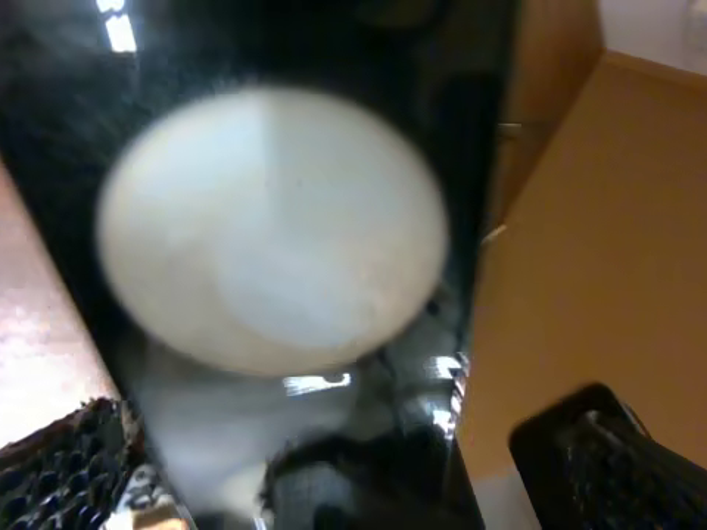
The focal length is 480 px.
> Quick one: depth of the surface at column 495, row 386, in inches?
approximately 35.4 inches
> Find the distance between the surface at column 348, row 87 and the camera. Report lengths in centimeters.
approximately 6.6 centimeters
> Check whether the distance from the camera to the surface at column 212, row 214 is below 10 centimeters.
yes
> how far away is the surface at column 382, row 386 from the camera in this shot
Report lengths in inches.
approximately 4.0 inches
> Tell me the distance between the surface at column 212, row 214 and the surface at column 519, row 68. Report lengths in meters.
approximately 0.693 meters
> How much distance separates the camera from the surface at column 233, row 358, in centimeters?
approximately 9.4 centimeters
